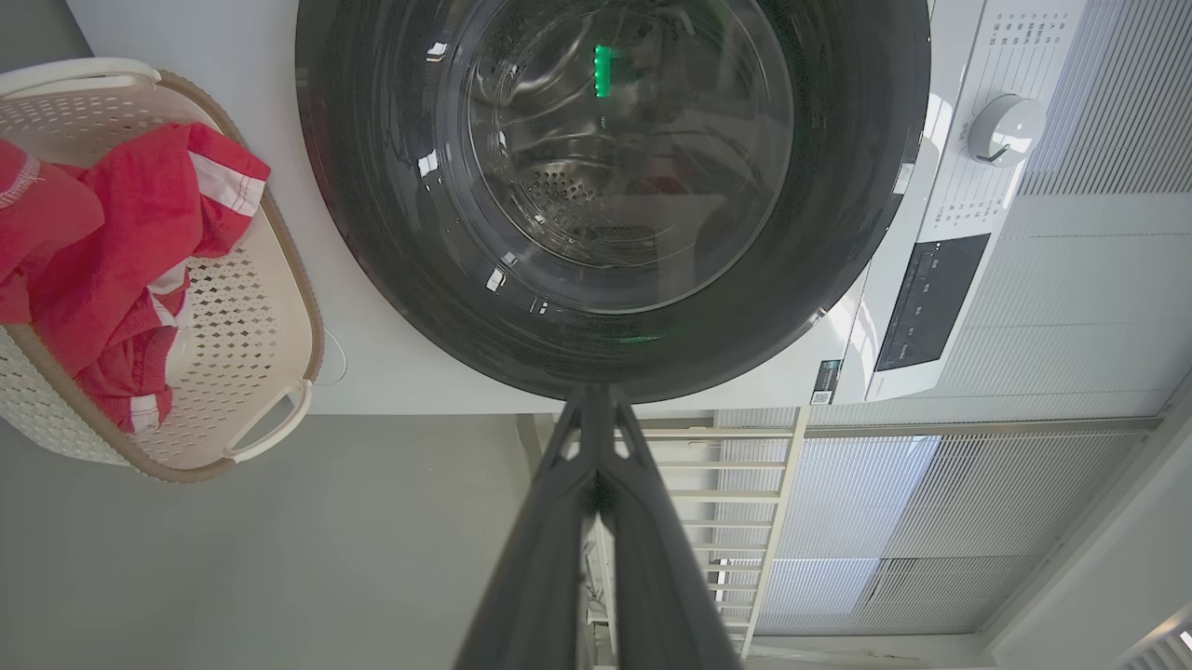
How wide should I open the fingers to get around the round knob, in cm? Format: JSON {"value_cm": 5.4}
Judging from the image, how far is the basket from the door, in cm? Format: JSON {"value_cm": 18.2}
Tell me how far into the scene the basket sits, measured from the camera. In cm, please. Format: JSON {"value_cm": 47.7}
